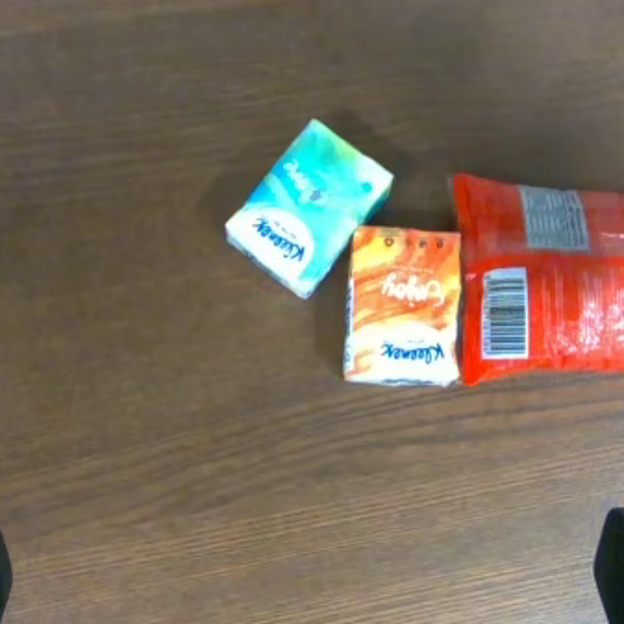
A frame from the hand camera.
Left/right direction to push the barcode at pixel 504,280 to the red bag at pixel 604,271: right.
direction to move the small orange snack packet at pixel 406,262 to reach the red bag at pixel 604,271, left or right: right
